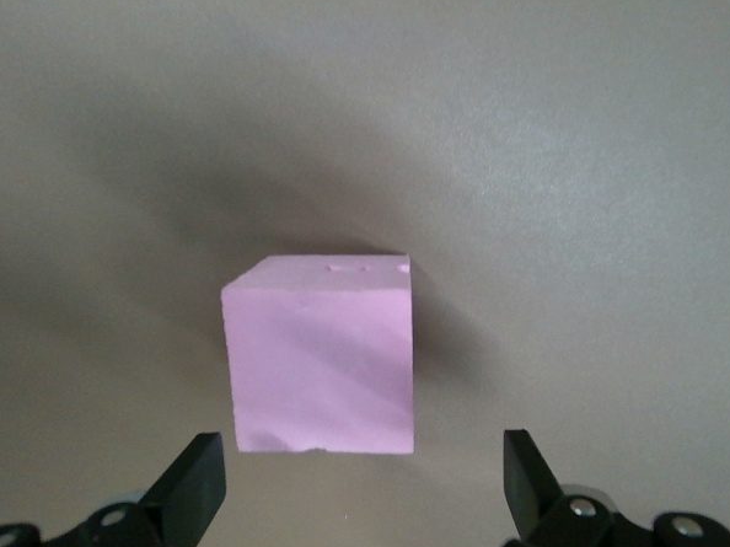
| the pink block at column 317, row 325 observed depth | 15.0 centimetres. |
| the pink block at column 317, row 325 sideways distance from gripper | Left 1.4 centimetres. |
